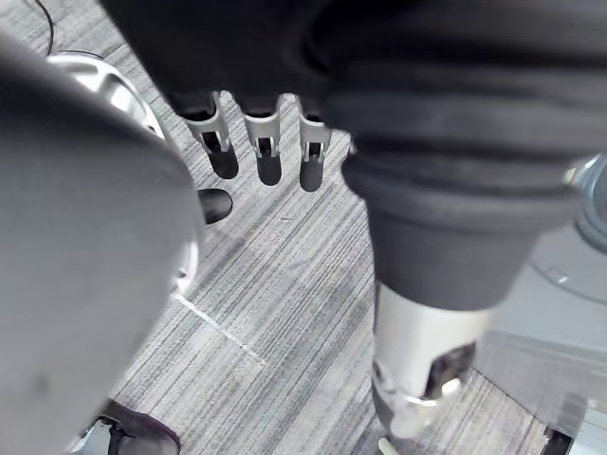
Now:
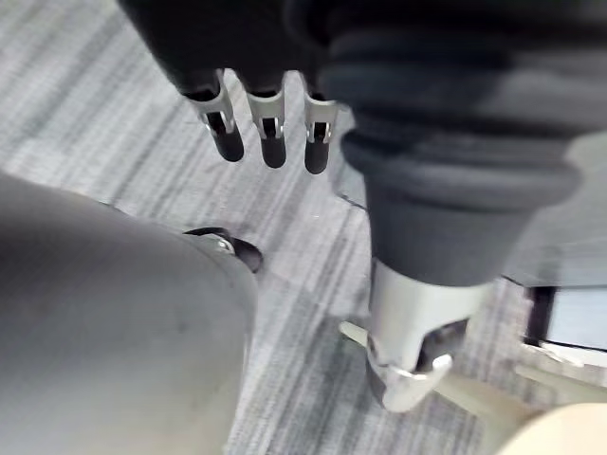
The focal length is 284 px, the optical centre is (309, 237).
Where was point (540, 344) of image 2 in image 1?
out of view
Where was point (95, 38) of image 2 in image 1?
hidden
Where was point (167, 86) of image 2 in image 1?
hidden
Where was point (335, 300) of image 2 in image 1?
hidden
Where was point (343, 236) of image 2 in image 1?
hidden
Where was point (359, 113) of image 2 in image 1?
on the gripper
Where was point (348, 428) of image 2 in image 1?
out of view
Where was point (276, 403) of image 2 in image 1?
out of view
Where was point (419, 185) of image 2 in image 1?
on the gripper
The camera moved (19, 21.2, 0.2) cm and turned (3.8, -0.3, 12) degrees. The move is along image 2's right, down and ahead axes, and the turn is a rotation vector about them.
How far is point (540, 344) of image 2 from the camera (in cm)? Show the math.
In image 1: out of view, so can't triangulate
Estimated depth ≈ 62.6 cm
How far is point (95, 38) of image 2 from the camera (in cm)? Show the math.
In image 1: hidden, so can't triangulate
Estimated depth ≈ 58.1 cm
